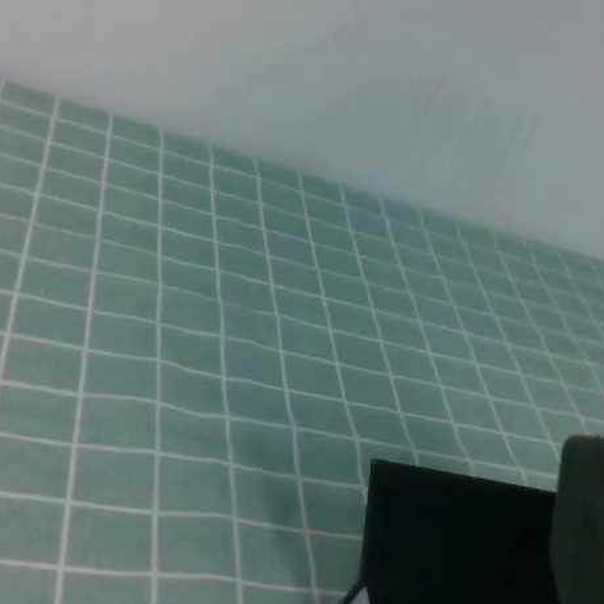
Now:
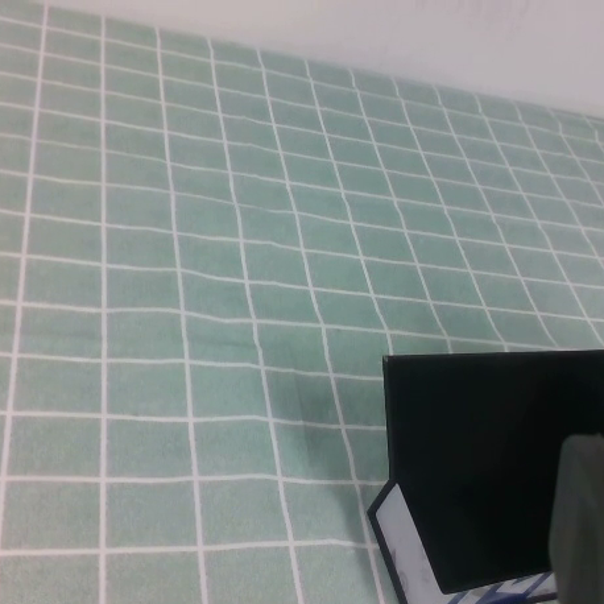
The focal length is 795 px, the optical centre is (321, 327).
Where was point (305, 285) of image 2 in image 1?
[280, 386]
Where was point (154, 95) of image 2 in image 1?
[153, 192]
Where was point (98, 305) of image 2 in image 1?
[75, 389]
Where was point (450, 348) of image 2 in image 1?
[417, 461]
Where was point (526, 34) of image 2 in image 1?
[507, 170]
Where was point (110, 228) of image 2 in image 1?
[95, 314]
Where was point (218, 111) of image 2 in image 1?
[211, 212]
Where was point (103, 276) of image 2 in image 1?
[83, 360]
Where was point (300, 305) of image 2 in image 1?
[273, 405]
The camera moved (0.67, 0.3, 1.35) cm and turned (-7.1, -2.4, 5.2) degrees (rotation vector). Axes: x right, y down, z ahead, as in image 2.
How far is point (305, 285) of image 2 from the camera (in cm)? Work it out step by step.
Same point in image 1: (280, 386)
Lens distortion: small
Corrected for the turn = (280, 386) rotated by (7.1, 2.4, -5.2) degrees = (314, 289)
Disparity in x = 314 − 305 = 9 px, too small to triangulate
Depth by eye ≈ 57.0 cm
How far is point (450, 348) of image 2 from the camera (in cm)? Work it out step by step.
Same point in image 1: (417, 461)
Lens distortion: small
Corrected for the turn = (417, 461) rotated by (7.1, 2.4, -5.2) degrees = (457, 351)
Disparity in x = 457 − 450 = 7 px, too small to triangulate
Depth by eye ≈ 57.2 cm
